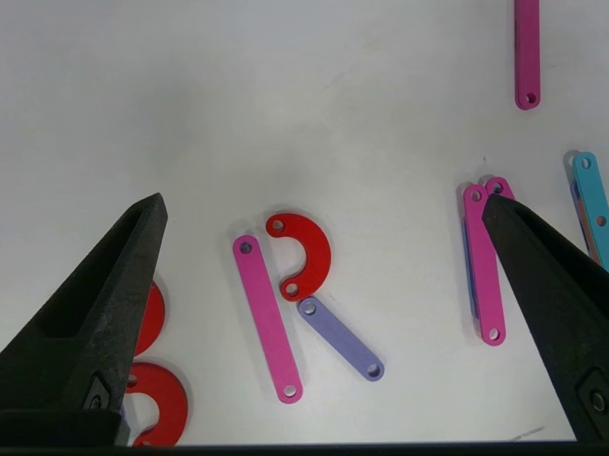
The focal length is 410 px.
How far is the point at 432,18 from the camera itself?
343mm

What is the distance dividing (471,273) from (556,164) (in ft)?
0.402

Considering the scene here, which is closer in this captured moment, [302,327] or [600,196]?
[302,327]

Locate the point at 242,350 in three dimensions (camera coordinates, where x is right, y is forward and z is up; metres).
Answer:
(-0.048, 0.316, -0.095)

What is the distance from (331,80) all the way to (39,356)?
11.98 inches

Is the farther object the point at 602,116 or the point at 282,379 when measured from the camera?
the point at 602,116

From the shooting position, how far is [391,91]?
0.336 metres

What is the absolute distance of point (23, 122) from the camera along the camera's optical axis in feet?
0.992

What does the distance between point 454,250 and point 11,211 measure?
0.347m

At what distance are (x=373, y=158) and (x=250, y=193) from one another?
0.103 m

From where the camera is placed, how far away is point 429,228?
0.337 m

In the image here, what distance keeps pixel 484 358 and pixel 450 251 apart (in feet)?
0.305

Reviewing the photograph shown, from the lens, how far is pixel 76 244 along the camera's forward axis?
0.996 ft

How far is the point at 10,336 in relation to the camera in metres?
0.297

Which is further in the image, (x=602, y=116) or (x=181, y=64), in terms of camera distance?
(x=602, y=116)

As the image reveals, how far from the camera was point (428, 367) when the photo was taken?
0.334 m

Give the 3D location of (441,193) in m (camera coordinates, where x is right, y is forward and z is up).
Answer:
(0.112, 0.339, 0.028)

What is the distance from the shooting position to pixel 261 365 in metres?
0.317

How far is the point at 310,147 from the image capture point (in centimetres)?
32.7

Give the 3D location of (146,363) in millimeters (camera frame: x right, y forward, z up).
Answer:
(-119, 305, -102)

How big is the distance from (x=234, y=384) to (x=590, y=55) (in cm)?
41.1
